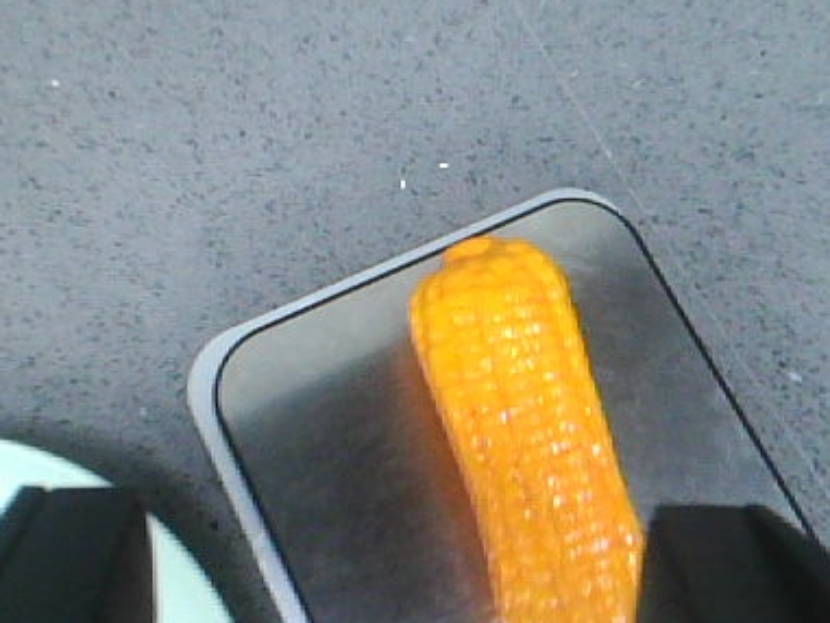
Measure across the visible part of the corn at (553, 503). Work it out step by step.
True size ≈ 3.7 cm
Opposite edges: (481, 526), (624, 482)
Size in the image = √((624 − 481)² + (526 − 482)²) = 150 px
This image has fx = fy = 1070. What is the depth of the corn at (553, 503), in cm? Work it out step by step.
Distance from the camera = focal length × true size ÷ size in the image = 1070 × 3.7 ÷ 150 = 26.4 cm
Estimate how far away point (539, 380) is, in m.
0.265
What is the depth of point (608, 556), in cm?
25.7
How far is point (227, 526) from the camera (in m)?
0.319
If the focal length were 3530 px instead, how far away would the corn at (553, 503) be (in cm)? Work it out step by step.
Distance from the camera = focal length × true size ÷ size in the image = 3530 × 3.7 ÷ 150 = 87.1 cm
